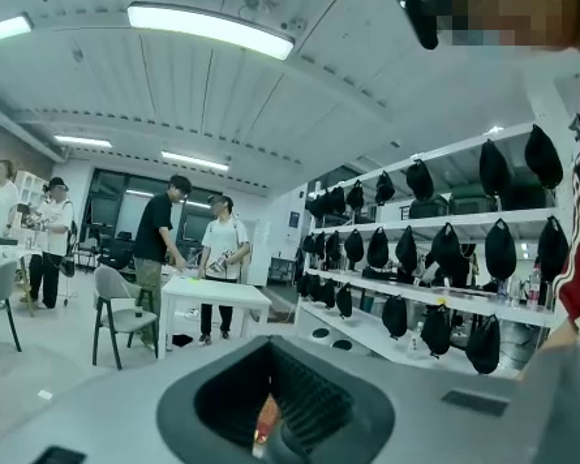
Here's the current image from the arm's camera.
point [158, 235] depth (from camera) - 1584 mm
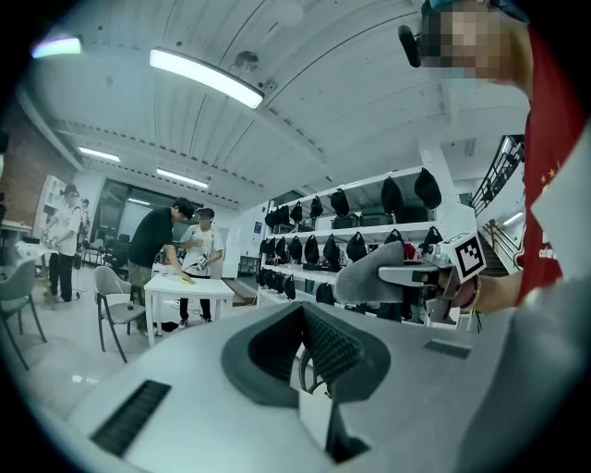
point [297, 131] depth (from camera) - 1725 mm
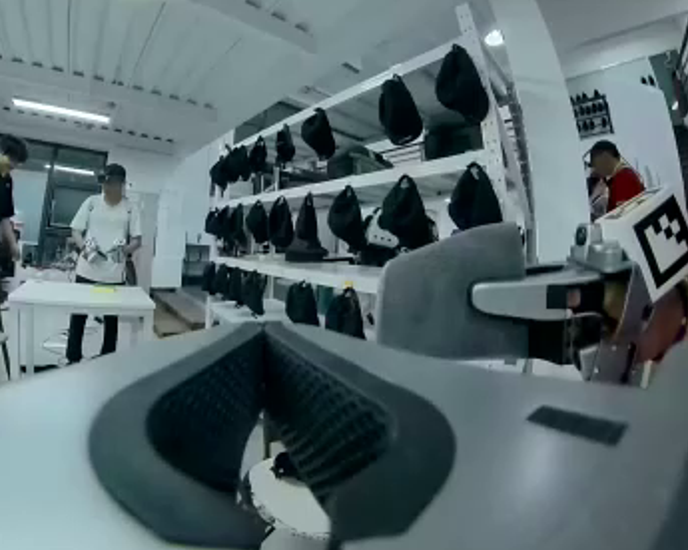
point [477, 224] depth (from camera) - 863 mm
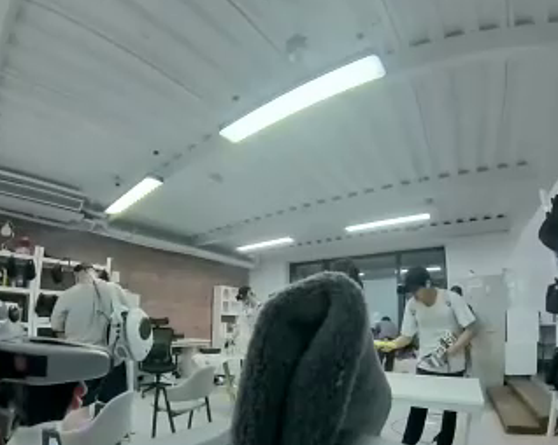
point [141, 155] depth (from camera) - 2761 mm
